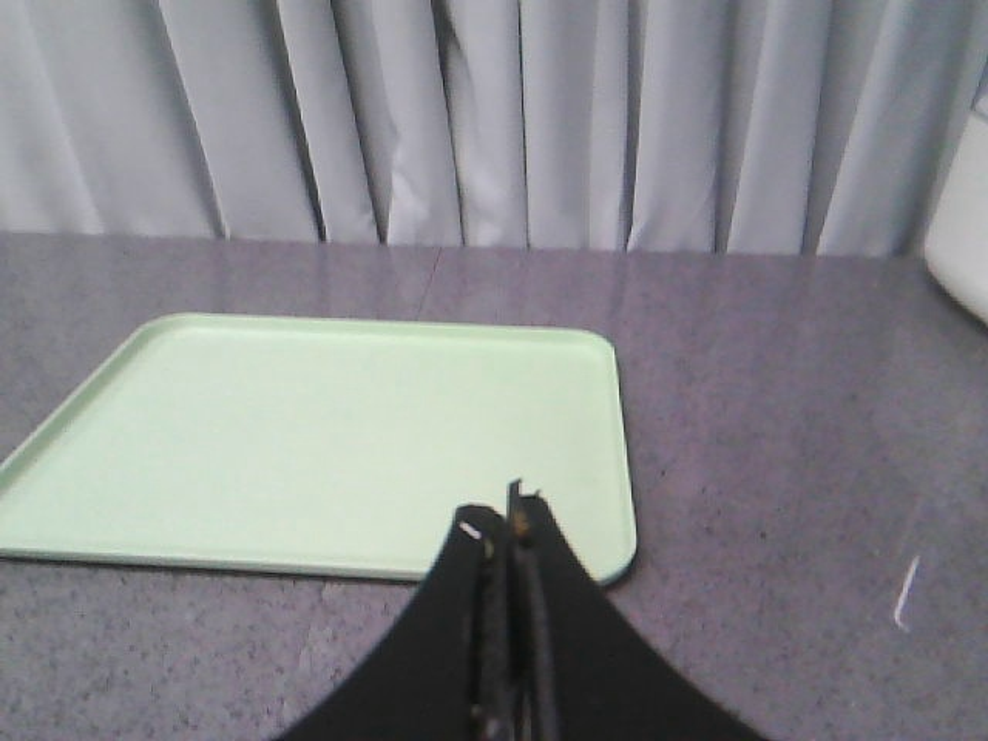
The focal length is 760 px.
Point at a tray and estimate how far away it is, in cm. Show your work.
Location: (255, 443)
Edge pixels: (31, 436), (625, 459)
Apparent span = √((625 - 31)² + (459 - 436)²) = 594 px
Actual span ≈ 37.8 cm
Distance from the camera = focal length · actual span / apparent span = 760 · 37.8 / 594 = 48.4 cm
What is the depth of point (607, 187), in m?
0.75
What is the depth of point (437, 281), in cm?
71.9
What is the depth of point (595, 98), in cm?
70.9
